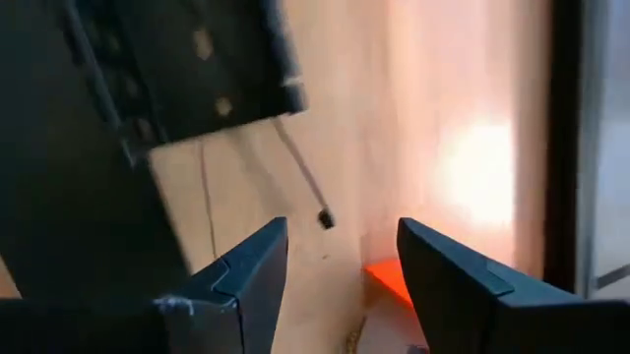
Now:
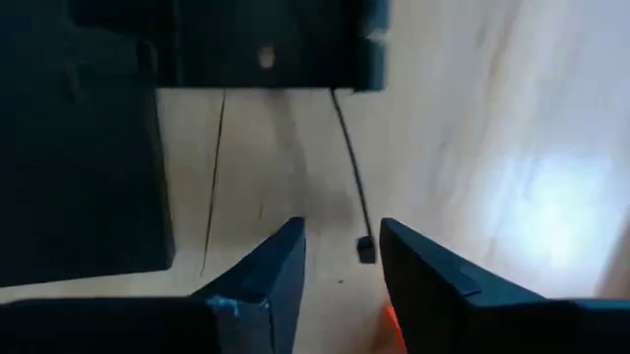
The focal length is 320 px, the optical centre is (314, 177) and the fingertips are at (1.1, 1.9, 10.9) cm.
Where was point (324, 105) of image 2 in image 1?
[271, 129]
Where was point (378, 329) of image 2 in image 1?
[365, 287]
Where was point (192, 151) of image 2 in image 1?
[183, 182]
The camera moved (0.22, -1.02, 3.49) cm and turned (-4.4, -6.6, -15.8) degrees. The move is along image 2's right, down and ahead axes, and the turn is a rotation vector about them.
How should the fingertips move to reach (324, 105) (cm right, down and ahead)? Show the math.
In image 1: (271, 129)
Lens distortion: small
Without the rotation = (271, 129) rotated by (4.4, 6.6, 15.8) degrees = (325, 99)
Disparity in y = 99 - 105 = -6 px, too small to triangulate
Depth by eye ≈ 10.0 cm
Right of the camera = (x - centre x) × depth / focal length = (324 - 314) × 10.0 / 320 = 0.3 cm
Down from the camera = (y - centre y) × depth / focal length = (105 - 177) × 10.0 / 320 = -2.2 cm
From the fingertips = (right, down, depth) - fingertips = (0.3, -2.2, 10.0) - (1.1, 1.9, 10.9) = (-0.8, -4.1, -0.9) cm
Is that point where the fingertips would close? no
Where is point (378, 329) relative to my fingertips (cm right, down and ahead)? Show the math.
In image 1: (365, 287)
Lens distortion: small
Without the rotation = (365, 287) rotated by (4.4, 6.6, 15.8) degrees = (373, 277)
Disparity in y = 277 - 329 = -52 px
Pixels from centre = 277 - 177 = 100 px
Depth = (focal length × move down - pixels from centre × move ahead) / disparity = (320 × (-1.02) - 100 × 3.49) / (-52) = (-326.4 - 349) / (-52) = -675.4 / (-52) = 13.0 cm
Right of the camera = (x - centre x) × depth / focal length = (378 - 314) × 13.0 / 320 = 2.6 cm
Down from the camera = (y - centre y) × depth / focal length = (329 - 177) × 13.0 / 320 = 6.2 cm
From the fingertips = (right, down, depth) - fingertips = (2.6, 6.2, 13.0) - (1.1, 1.9, 10.9) = (1.5, 4.3, 2.1) cm
Is that point where the fingertips would close? no
